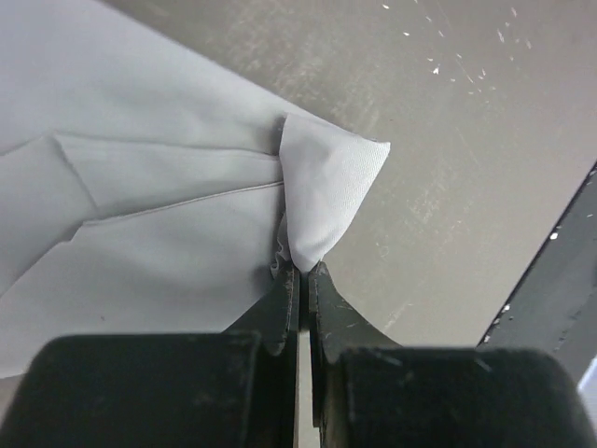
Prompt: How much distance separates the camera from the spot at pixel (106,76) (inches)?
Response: 4.4 in

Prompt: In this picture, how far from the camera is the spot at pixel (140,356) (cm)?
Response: 3.3 cm

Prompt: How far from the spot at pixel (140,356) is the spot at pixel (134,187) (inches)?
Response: 4.0 in

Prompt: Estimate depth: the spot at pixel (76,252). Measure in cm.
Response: 11.9 cm

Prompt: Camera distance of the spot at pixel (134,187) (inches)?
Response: 4.8 in

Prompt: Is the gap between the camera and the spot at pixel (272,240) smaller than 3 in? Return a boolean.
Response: false

